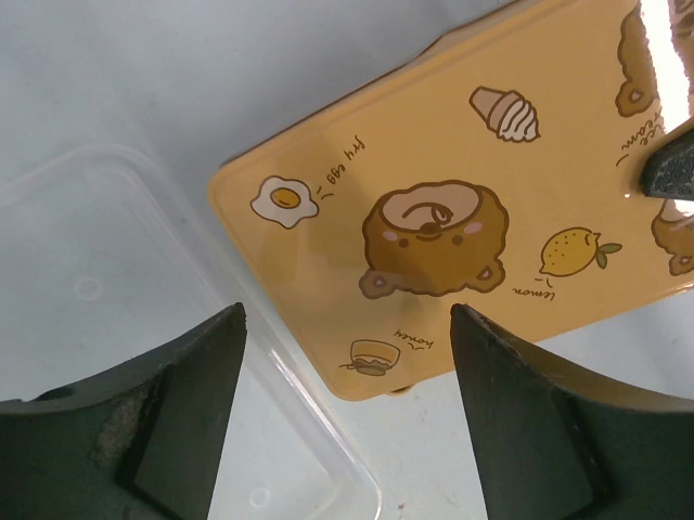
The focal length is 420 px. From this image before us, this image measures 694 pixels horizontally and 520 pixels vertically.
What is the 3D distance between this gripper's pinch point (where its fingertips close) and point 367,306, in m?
0.02

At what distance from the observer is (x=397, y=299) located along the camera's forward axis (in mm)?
167

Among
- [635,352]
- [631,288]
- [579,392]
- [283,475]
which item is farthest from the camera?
[635,352]

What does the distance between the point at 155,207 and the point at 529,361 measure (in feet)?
0.59

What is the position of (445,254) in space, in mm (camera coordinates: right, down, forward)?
(35, -3, 157)

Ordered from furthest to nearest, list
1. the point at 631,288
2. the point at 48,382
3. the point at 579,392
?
the point at 48,382, the point at 631,288, the point at 579,392

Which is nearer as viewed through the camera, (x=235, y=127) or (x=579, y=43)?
(x=579, y=43)

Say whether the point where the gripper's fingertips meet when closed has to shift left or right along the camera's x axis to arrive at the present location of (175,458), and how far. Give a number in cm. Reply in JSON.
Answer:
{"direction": "left", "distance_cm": 3.6}

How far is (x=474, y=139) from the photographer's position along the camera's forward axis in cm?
13.7

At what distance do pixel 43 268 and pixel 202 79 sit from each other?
0.12m

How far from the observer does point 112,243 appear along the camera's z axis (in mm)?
199

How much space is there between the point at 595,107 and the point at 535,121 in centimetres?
1.8

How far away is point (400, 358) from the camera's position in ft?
0.59

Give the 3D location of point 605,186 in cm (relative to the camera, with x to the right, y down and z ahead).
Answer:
(8.5, -2.6, 14.0)

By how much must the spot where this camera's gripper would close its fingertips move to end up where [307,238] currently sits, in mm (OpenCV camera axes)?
(-14, -27, 7)

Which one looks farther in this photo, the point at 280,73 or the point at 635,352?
the point at 635,352

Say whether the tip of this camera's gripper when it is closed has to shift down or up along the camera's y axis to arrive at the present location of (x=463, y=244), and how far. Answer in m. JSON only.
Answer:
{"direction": "up", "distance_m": 0.025}

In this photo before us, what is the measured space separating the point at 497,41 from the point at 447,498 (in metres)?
0.27

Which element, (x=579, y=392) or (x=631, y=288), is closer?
(x=579, y=392)

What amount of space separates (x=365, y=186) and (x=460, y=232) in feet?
0.12

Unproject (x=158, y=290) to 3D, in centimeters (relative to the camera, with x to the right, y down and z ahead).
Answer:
(-9.5, 1.4, 20.8)

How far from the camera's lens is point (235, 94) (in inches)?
8.42

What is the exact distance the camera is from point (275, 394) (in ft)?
0.76

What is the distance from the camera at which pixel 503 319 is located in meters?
0.17

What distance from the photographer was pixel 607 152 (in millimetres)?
134

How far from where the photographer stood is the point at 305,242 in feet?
0.51

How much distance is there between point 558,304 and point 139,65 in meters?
0.21
